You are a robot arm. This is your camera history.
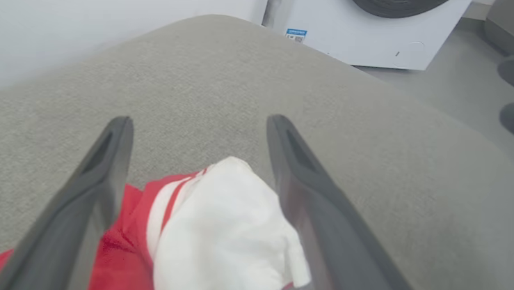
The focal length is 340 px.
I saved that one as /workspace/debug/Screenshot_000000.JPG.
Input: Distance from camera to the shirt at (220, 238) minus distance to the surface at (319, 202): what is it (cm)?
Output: 10.3 centimetres.
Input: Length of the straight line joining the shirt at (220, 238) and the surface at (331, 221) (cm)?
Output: 11.7 centimetres.
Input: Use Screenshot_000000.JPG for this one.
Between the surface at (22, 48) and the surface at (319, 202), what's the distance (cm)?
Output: 55.7 centimetres.
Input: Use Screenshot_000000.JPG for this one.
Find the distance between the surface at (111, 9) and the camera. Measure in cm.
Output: 57.0 centimetres.
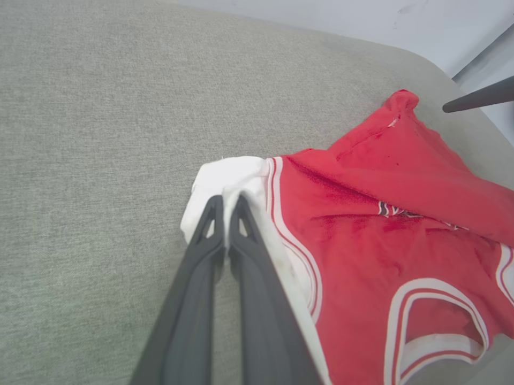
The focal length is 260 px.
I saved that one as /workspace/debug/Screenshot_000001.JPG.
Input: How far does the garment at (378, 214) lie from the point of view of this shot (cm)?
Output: 23.6 centimetres.
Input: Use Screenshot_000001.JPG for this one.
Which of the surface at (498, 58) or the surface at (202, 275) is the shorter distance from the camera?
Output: The surface at (202, 275).
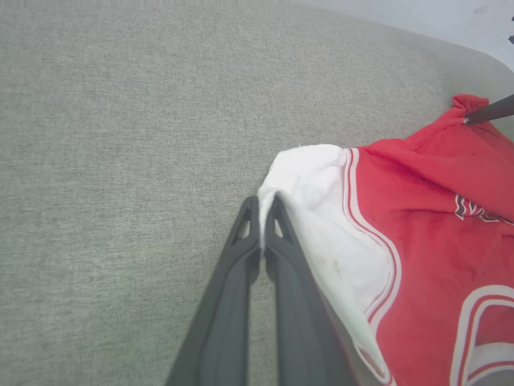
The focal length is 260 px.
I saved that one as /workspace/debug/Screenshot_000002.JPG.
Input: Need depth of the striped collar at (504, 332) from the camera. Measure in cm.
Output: 18.6 centimetres.
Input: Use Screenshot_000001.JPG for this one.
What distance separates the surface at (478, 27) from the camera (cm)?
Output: 82.3 centimetres.
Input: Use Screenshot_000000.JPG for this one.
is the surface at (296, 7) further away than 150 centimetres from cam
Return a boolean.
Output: False
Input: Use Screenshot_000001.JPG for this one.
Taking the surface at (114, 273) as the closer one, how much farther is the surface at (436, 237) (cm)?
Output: 10.8 centimetres.
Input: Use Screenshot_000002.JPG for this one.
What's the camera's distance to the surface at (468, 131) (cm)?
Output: 27.5 centimetres.
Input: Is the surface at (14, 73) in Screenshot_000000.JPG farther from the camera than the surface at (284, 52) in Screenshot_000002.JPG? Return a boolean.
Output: True
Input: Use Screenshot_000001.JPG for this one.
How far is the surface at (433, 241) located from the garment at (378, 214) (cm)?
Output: 6.5 centimetres.
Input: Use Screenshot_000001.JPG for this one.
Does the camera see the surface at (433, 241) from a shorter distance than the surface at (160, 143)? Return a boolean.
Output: False
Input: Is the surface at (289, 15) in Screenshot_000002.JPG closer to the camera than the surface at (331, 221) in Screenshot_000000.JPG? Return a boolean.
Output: False
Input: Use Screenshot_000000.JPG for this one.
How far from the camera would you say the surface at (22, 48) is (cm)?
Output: 46.0 centimetres.
